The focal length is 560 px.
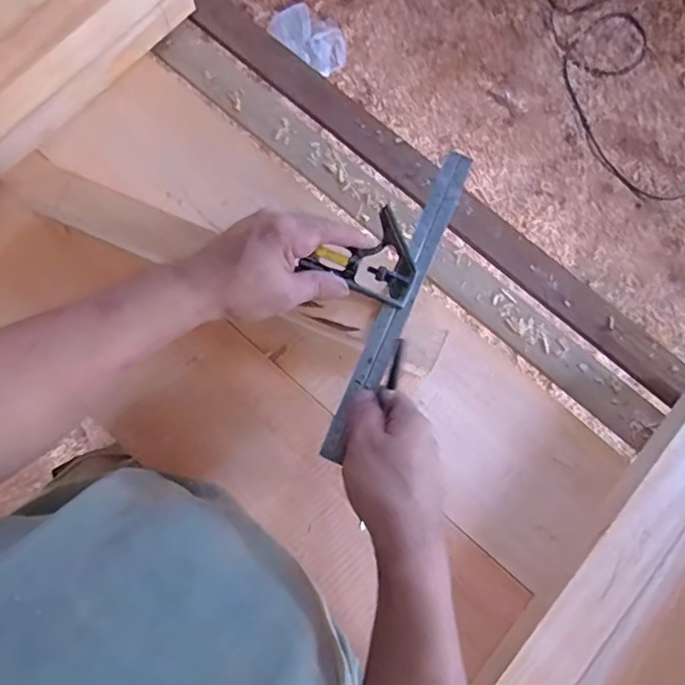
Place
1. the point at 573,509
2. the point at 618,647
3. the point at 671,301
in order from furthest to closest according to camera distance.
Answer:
the point at 671,301 > the point at 573,509 > the point at 618,647

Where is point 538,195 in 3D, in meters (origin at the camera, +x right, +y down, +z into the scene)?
(0.498, -0.374, 1.423)

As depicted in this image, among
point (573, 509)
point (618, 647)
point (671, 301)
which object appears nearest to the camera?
point (618, 647)

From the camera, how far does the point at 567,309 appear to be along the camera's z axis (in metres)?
0.56

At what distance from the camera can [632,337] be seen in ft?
1.80

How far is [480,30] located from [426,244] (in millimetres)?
1308

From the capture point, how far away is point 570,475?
51.4cm

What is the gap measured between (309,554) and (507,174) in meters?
1.23

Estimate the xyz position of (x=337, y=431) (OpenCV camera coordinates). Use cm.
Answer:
(-0.5, 7.4, 46.8)

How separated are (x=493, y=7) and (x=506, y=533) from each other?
150.6 centimetres

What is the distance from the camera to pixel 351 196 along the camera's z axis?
57.6cm

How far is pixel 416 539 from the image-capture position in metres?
0.37

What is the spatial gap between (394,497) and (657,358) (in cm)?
33.2

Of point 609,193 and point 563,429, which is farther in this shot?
point 609,193

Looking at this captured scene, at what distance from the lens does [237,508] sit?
0.44m

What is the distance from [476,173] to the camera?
57.67 inches

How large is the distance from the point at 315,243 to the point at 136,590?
0.27 m

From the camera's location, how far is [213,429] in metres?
0.52

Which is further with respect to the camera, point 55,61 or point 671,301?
point 671,301

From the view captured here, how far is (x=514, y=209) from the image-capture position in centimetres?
144.3

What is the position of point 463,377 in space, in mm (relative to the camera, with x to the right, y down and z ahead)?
(114, 33, 529)

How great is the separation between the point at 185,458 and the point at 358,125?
0.38m

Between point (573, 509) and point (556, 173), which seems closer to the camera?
point (573, 509)
